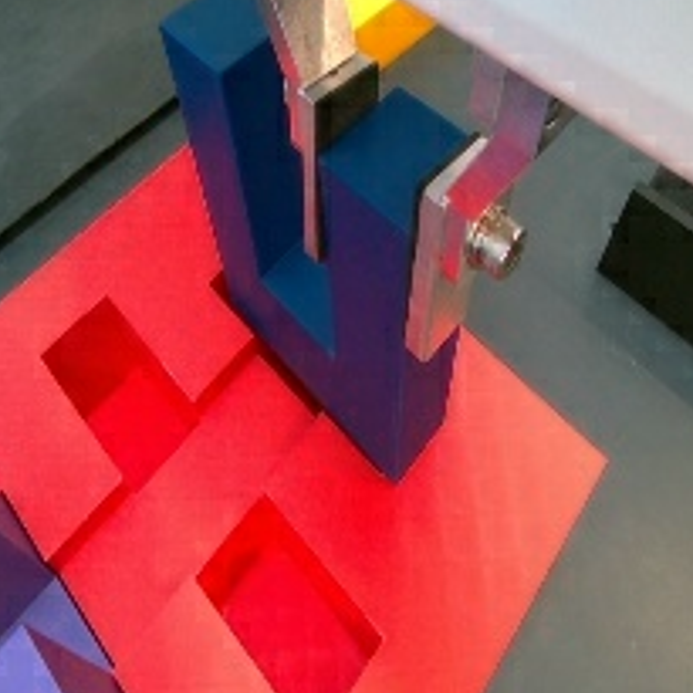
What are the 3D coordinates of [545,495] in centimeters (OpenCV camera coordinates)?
(7.6, 4.2, 19.8)

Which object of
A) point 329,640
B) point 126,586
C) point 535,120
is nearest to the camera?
point 535,120

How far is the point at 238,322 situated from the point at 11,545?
10.5 centimetres

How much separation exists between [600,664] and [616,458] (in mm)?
78

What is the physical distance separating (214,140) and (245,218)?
0.021 meters

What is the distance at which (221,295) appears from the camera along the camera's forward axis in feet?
0.820

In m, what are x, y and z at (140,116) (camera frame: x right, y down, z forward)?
(-0.139, -0.116, 0.361)

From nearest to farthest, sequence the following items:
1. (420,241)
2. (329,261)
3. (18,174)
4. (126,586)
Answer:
1. (420,241)
2. (329,261)
3. (126,586)
4. (18,174)

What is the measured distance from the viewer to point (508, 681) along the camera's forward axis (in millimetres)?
219

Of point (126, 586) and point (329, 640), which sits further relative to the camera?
point (329, 640)

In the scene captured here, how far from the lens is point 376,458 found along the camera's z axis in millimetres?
194

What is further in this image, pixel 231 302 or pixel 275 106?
pixel 231 302

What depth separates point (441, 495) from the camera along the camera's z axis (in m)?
0.199

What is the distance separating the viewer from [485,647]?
0.175m

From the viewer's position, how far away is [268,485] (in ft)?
0.659

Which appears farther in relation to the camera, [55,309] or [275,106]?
[55,309]

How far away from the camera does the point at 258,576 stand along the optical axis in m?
0.227

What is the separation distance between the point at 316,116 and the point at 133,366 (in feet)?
0.585

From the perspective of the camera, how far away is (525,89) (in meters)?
0.097

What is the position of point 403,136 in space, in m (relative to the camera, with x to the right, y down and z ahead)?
(0.015, -0.040, 0.137)

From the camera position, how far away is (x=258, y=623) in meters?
0.220

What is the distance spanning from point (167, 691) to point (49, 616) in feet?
0.178
